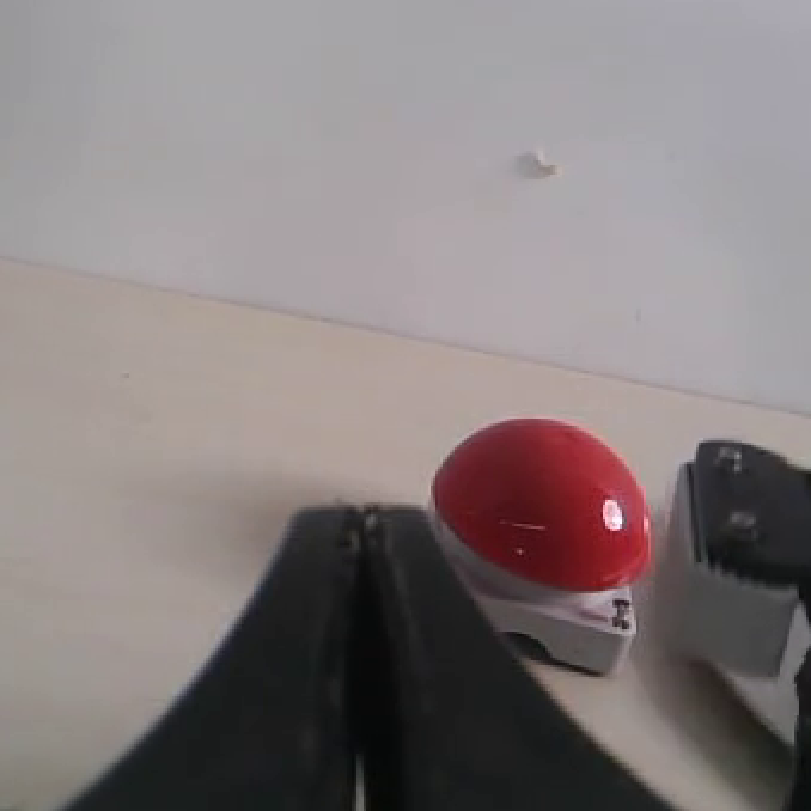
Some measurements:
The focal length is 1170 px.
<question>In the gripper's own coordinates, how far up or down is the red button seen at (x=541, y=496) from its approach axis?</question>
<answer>161 millimetres down</answer>
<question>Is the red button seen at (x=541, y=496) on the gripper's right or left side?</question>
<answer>right</answer>
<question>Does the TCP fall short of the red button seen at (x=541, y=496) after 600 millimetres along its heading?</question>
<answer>no</answer>
